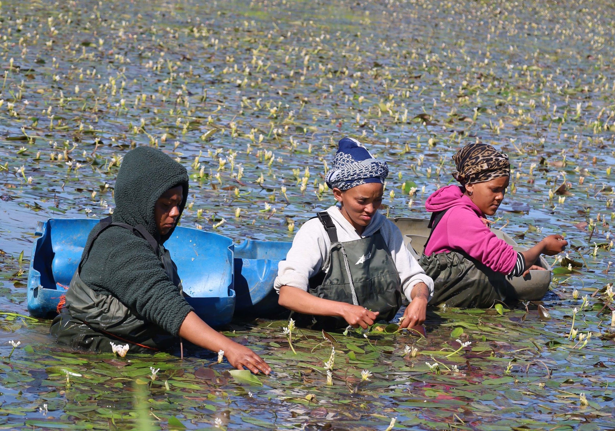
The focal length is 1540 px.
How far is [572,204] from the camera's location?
18.1m

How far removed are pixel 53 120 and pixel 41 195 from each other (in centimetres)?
578

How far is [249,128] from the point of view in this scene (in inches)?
891

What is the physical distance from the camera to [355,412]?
7937 mm

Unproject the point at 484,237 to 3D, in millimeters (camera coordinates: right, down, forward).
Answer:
(1355, 168, 11789)

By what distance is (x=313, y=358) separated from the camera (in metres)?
9.60

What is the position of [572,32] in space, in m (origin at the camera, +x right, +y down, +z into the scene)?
(8.86, -6.14, 51.59)

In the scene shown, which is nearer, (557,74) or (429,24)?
(557,74)

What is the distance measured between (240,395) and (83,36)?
2622 centimetres

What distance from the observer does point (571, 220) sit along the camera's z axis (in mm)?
16937

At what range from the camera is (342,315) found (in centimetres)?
961

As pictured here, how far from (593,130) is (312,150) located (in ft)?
23.6

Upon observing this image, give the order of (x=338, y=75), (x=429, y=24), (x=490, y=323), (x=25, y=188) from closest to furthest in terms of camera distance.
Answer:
(x=490, y=323) → (x=25, y=188) → (x=338, y=75) → (x=429, y=24)

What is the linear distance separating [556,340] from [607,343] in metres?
0.36

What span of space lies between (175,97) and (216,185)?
8.35 m

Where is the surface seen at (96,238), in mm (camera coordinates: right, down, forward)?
(-1245, 136, 9117)

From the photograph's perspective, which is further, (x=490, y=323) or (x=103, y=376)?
(x=490, y=323)

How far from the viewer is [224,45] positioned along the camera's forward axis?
36000 millimetres

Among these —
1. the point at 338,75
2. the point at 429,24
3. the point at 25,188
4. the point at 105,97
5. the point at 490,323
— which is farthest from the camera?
the point at 429,24

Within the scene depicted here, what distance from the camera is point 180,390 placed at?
27.0 feet

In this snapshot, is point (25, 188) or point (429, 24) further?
point (429, 24)

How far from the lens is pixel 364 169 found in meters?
10.2

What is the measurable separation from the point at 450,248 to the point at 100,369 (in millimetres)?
4429
